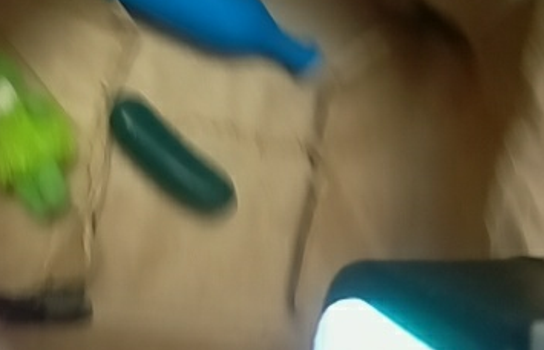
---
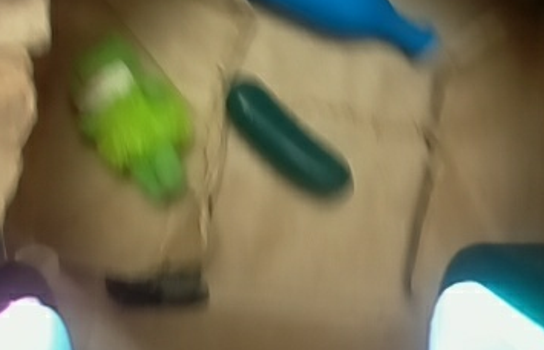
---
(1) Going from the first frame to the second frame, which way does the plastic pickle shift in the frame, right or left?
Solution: right
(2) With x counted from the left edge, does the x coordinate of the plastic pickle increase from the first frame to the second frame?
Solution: yes
